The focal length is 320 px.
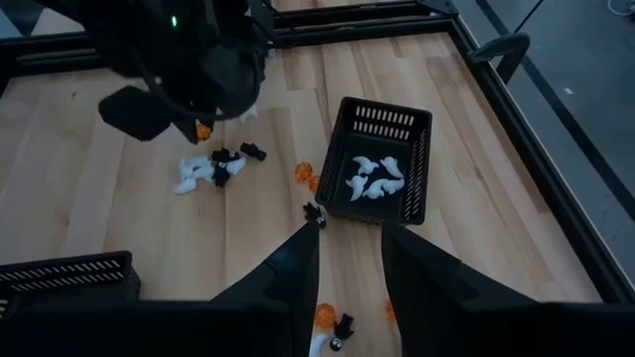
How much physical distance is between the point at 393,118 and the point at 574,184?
57.22 inches

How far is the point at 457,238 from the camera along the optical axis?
372mm

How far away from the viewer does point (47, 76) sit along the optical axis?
50.4 centimetres

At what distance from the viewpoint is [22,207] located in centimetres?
38.6

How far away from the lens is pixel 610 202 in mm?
1381

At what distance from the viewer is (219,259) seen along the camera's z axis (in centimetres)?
35.7

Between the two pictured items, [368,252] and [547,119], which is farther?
[547,119]

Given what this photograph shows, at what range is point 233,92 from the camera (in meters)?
0.312

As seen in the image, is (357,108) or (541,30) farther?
(541,30)

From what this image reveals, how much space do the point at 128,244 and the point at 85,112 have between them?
23.3 cm

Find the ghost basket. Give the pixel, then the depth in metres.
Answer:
(382, 163), 0.412 metres

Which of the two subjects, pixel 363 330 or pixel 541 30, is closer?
pixel 363 330

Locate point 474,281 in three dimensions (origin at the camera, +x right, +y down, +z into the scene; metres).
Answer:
(0.032, 0.021, 0.067)

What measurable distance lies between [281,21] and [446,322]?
582 millimetres

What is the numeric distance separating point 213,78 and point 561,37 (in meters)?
2.422

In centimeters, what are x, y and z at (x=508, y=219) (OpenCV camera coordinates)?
(22.6, 4.8, 38.4)

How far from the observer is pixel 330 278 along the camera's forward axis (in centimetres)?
34.8

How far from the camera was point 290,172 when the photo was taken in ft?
1.370
